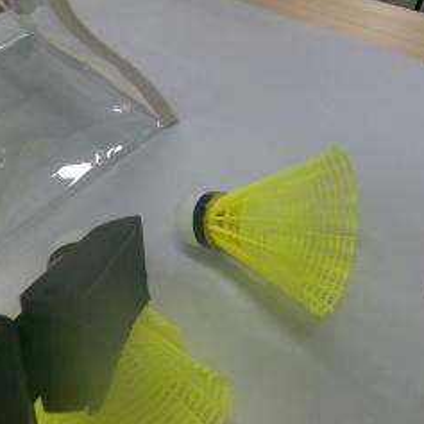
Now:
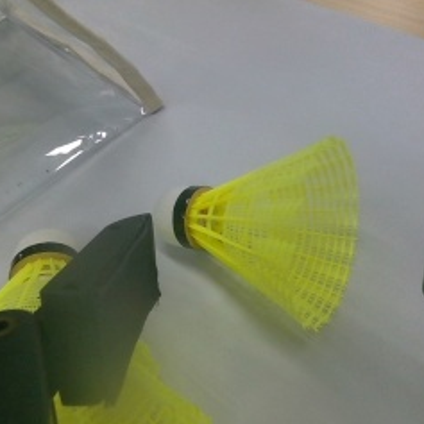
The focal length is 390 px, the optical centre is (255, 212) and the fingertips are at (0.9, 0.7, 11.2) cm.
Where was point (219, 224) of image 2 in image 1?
[235, 226]
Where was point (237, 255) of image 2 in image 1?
[251, 253]
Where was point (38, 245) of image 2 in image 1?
[69, 245]
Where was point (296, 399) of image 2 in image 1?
[304, 379]
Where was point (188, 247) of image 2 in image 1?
[206, 247]
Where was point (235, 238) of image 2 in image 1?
[250, 238]
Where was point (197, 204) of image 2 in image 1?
[215, 208]
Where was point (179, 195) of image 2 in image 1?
[198, 200]
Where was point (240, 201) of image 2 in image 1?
[253, 205]
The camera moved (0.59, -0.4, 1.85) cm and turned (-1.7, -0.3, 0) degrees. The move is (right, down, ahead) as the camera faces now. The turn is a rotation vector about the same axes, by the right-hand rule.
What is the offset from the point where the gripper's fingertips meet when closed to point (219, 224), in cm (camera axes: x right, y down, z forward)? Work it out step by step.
Same point in image 1: (235, 226)
Lens distortion: small
With the camera's turn undone = (235, 226) rotated by (1.7, 0.3, 0) degrees = (237, 214)
Parallax in x = 237 - 219 = 18 px
Pixels from centre = 237 - 255 = -18 px
Depth = (focal length × move right - pixels from centre × move ahead) / parallax = (390 × 0.59 - (-18) × 1.85) / 18 = (230.1 - (-33.3)) / 18 = 263.4 / 18 = 14.6 cm
Right of the camera = (x - centre x) × depth / focal length = (219 - 255) × 14.6 / 390 = -1.3 cm
Down from the camera = (y - centre y) × depth / focal length = (224 - 212) × 14.6 / 390 = 0.4 cm
Offset = (right, down, depth) - fingertips = (-1.3, 0.4, 14.6) - (0.9, 0.7, 11.2) = (-2.2, -0.3, 3.4) cm
Is that point where the fingertips would close? no
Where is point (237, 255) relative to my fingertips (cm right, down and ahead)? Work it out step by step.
Same point in image 1: (251, 253)
Lens distortion: small
With the camera's turn undone = (251, 253) rotated by (1.7, 0.3, 0) degrees = (253, 241)
Parallax in x = 253 - 237 = 16 px
Pixels from centre = 253 - 255 = -2 px
Depth = (focal length × move right - pixels from centre × move ahead) / parallax = (390 × 0.59 - (-2) × 1.85) / 16 = (230.1 - (-3.7)) / 16 = 233.8 / 16 = 14.6 cm
Right of the camera = (x - centre x) × depth / focal length = (237 - 255) × 14.6 / 390 = -0.7 cm
Down from the camera = (y - centre y) × depth / focal length = (255 - 212) × 14.6 / 390 = 1.6 cm
Offset = (right, down, depth) - fingertips = (-0.7, 1.6, 14.6) - (0.9, 0.7, 11.2) = (-1.6, 0.9, 3.4) cm
Is that point where the fingertips would close? no
